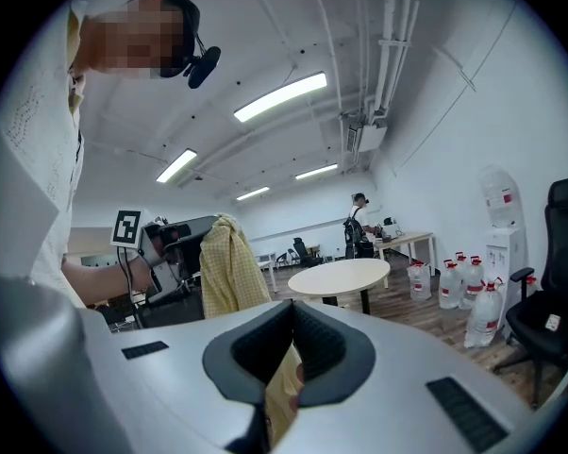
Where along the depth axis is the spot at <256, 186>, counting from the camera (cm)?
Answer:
587.7 cm or so.
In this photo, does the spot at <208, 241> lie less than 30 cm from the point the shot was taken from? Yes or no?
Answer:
yes
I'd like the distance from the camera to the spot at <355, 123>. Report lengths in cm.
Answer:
The camera is 248.5 cm from the spot at <355, 123>.
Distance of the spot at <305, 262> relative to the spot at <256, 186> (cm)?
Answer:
Best guess: 377.8 cm.
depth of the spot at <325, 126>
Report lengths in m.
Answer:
Its depth is about 3.087 m.
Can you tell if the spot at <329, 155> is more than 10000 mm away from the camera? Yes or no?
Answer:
no
